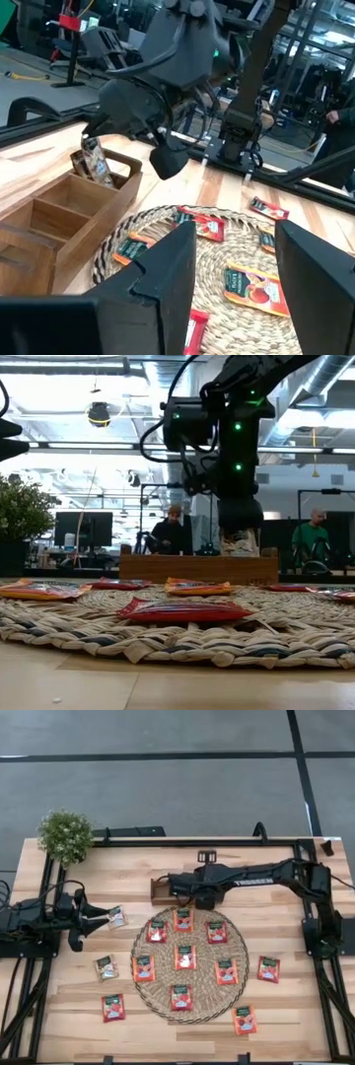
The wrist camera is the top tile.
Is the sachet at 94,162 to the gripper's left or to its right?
left
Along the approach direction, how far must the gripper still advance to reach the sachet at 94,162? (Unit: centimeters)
29.6 centimeters
